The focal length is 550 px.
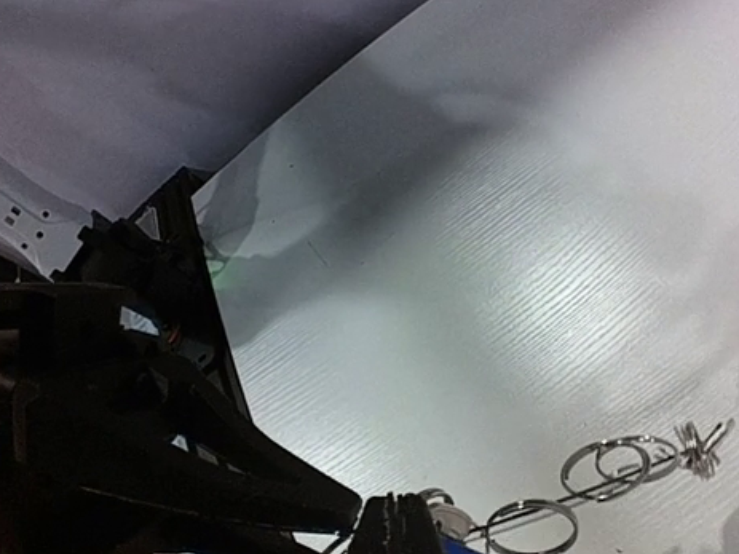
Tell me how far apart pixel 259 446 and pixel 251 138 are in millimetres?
632

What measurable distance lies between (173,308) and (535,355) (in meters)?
0.347

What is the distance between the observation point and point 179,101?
2.068 feet

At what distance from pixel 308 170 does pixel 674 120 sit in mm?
353

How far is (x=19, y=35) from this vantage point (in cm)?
48.8

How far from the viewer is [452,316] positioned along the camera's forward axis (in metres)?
0.398

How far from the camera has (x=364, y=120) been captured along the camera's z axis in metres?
0.543

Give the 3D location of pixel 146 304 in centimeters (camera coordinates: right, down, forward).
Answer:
(-20.7, 2.7, 47.8)

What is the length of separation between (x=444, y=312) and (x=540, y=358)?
3.29 inches

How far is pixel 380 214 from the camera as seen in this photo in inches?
18.77

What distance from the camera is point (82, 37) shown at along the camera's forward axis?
0.523 m

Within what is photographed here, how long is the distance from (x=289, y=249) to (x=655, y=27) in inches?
15.72

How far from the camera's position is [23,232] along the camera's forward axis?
0.396m

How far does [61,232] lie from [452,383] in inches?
13.47

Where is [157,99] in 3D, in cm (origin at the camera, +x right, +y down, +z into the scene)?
(-26.4, -21.4, 61.6)

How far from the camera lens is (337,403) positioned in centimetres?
41.7

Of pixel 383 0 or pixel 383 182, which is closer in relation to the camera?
pixel 383 182

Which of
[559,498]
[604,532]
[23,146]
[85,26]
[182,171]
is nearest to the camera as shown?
[604,532]

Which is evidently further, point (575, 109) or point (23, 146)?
point (23, 146)

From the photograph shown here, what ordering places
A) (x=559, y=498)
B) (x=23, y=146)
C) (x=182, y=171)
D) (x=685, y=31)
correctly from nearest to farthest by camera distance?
(x=559, y=498), (x=685, y=31), (x=23, y=146), (x=182, y=171)

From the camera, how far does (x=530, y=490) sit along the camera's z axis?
0.314 meters

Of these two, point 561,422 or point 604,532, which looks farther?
point 561,422

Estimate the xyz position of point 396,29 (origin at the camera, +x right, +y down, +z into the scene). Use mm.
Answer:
(30, -285, 587)
